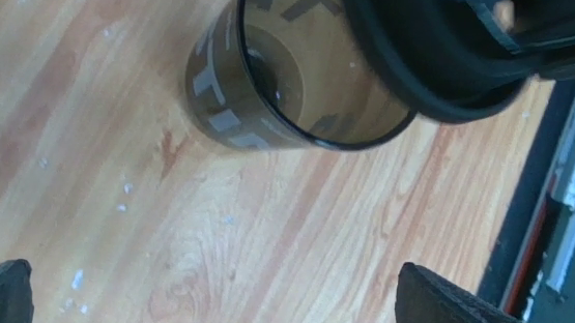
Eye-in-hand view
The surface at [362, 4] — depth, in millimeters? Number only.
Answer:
196
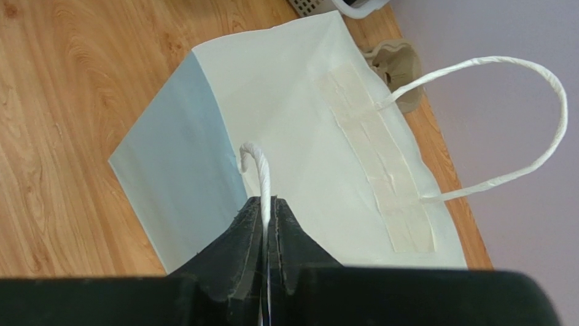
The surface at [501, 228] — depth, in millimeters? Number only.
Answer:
696
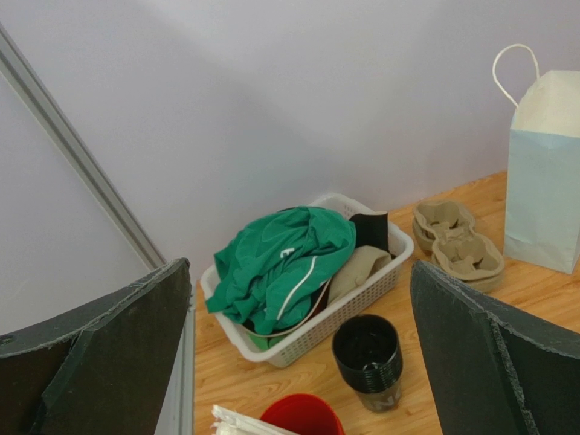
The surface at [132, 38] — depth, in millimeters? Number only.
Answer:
631
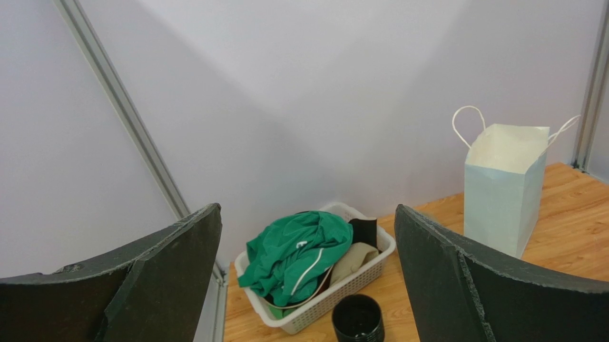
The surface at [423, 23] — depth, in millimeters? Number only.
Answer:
728
